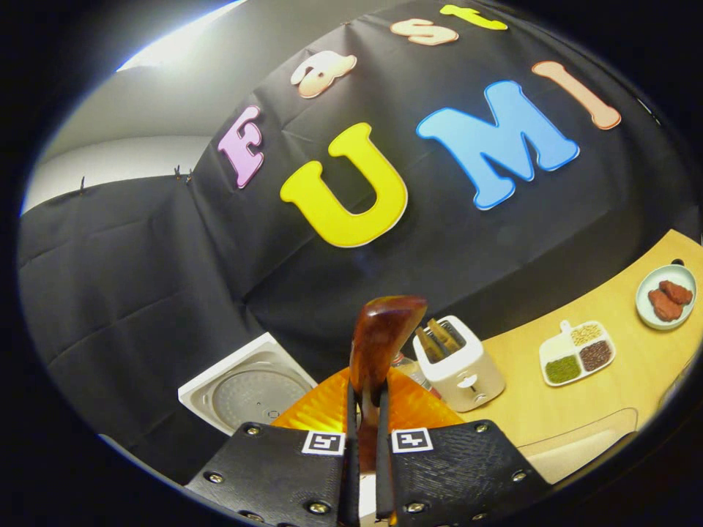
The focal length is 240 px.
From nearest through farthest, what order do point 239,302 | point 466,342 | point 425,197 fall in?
point 466,342
point 425,197
point 239,302

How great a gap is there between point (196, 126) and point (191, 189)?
5.320 feet

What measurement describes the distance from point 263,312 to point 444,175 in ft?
2.78

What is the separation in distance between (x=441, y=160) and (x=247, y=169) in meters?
0.67

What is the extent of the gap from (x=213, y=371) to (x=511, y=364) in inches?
23.58

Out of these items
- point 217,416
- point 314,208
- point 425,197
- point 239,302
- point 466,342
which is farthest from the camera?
point 239,302

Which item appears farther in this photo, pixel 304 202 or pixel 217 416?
pixel 304 202

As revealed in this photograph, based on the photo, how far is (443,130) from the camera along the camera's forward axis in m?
0.46

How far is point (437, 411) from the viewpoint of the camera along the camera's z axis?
0.08 metres

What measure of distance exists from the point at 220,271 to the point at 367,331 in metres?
1.08

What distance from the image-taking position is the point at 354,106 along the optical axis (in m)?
0.53

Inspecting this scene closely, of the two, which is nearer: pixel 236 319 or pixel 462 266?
pixel 462 266

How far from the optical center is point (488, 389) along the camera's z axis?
323 millimetres

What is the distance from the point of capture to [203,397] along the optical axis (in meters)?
0.26

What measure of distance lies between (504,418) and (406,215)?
0.57 metres

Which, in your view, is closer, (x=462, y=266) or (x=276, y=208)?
(x=462, y=266)

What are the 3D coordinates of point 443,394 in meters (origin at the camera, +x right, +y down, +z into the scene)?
(0.173, 0.288, 0.363)

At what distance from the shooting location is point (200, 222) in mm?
969

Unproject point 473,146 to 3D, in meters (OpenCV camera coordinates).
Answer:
(0.282, -0.316, 0.437)

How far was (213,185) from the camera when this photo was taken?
851 mm

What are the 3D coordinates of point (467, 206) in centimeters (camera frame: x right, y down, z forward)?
(26.9, -15.4, 48.9)

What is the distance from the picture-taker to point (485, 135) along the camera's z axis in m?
0.41

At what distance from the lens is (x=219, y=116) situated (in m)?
1.69
